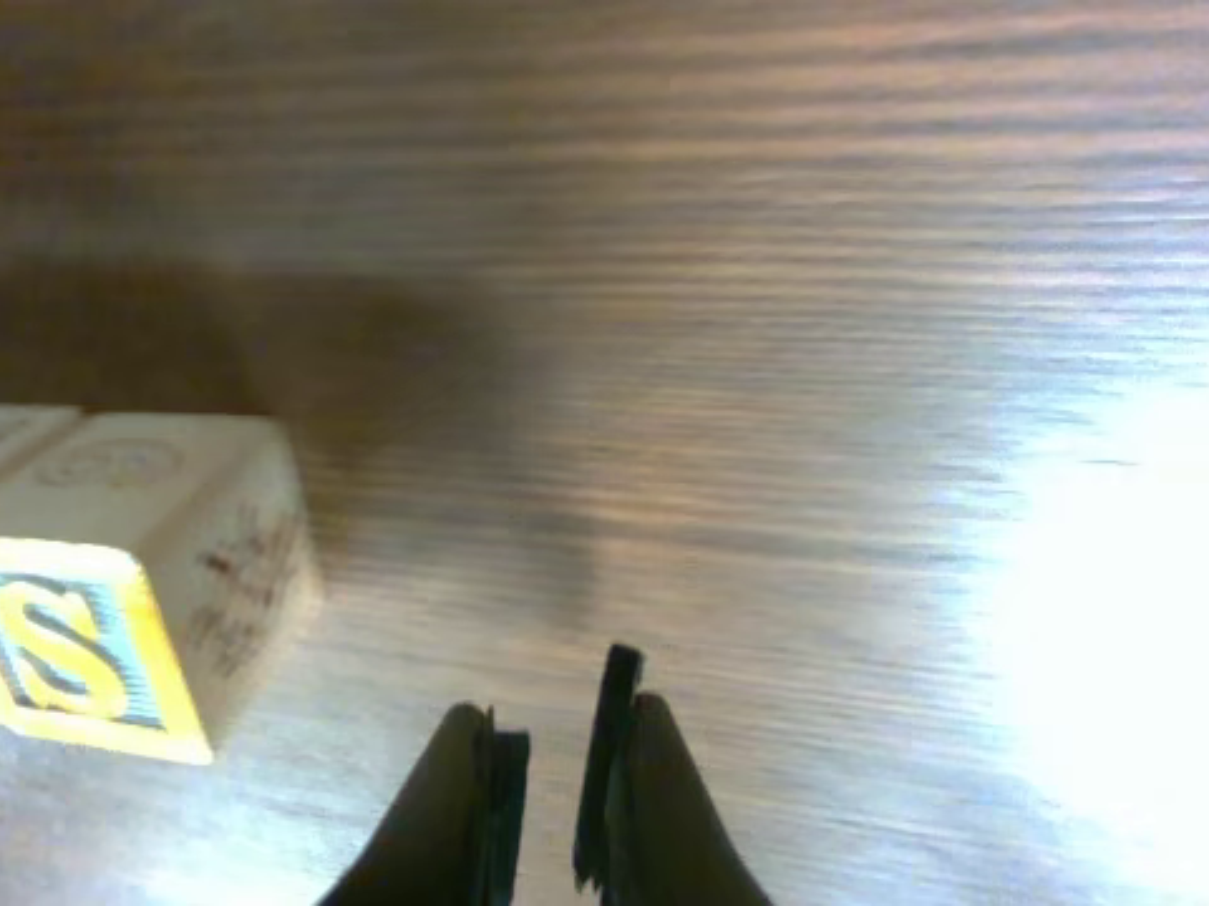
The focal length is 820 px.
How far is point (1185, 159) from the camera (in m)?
0.072
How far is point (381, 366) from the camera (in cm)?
10.3
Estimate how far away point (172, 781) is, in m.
0.157
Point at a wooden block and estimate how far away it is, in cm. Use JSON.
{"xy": [124, 570], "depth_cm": 8.7}
